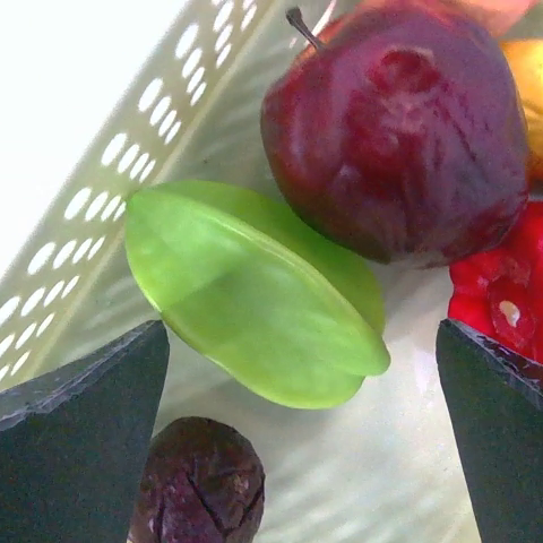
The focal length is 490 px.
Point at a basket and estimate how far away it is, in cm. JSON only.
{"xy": [360, 458], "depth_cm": 20.6}
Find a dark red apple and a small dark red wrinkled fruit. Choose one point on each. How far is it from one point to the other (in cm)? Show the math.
Dark red apple: pixel (396, 144), depth ≈ 12.4 cm
Small dark red wrinkled fruit: pixel (200, 506), depth ≈ 15.5 cm
Gap across the image ≈ 12.1 cm
Depth gap = 15.5 - 12.4 = 3.1 cm
Straight-line distance = √(gap across the image² + depth gap²) = √(12.1² + 3.1²) = 12.5 cm
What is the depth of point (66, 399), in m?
0.086
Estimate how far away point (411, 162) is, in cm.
12.6
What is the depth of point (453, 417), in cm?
13.4
